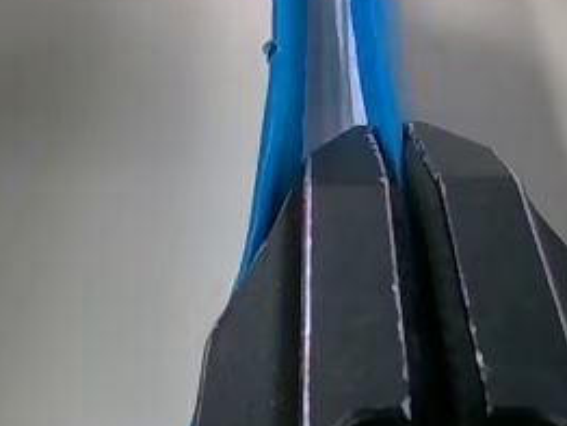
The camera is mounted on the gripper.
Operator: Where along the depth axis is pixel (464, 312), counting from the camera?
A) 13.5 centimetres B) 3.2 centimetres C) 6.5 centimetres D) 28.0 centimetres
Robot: C) 6.5 centimetres
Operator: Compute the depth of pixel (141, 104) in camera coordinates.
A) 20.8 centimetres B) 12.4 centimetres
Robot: A) 20.8 centimetres
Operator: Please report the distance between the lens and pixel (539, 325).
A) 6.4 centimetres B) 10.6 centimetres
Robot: A) 6.4 centimetres
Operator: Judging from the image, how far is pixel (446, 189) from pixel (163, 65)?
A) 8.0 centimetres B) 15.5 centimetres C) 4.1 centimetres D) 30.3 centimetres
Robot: B) 15.5 centimetres
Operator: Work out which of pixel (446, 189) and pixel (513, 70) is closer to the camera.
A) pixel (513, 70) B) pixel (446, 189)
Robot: B) pixel (446, 189)
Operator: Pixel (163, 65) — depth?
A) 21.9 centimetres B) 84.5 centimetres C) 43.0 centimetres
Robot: A) 21.9 centimetres
